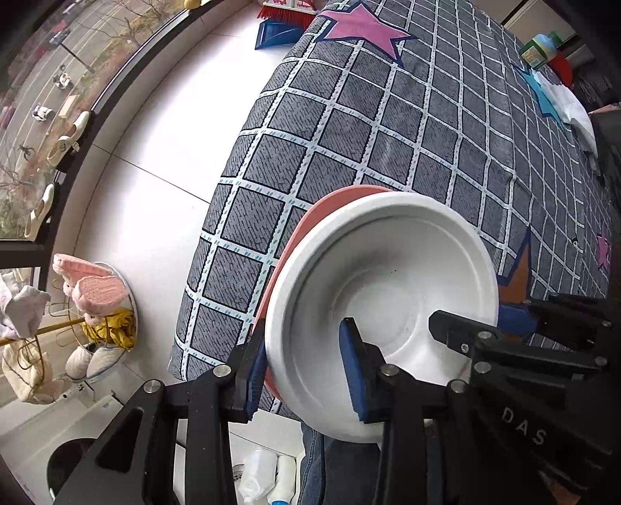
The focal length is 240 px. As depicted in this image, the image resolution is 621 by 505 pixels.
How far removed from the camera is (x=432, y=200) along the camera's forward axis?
107mm

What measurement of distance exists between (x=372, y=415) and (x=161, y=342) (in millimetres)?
952

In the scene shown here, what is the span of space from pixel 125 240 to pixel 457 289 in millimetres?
1013

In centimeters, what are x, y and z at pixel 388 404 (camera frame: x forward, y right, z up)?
(6.7, 2.7, -4.8)

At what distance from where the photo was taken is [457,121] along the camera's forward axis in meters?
0.174

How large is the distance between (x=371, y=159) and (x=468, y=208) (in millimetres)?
102

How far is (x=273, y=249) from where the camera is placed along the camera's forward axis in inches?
6.64

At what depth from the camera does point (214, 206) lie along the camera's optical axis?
0.570 ft

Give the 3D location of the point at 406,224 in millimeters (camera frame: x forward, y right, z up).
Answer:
(121, 54, 21)

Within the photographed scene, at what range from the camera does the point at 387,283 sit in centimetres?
15.7

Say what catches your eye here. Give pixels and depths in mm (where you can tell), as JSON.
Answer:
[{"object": "pink plate", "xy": [326, 206]}, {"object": "white foam bowl", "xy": [388, 295], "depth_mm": 158}, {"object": "bottle", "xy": [539, 46]}, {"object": "grey checked cloth", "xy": [388, 128], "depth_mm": 171}]

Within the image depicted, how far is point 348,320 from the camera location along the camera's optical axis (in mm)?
127

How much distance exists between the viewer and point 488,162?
0.579 ft

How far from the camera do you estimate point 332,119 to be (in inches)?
6.48

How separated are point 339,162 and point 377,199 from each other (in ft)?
0.254

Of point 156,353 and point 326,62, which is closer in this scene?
point 326,62

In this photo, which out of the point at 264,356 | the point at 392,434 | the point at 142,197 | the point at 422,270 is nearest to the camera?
the point at 392,434

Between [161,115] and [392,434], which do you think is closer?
[392,434]
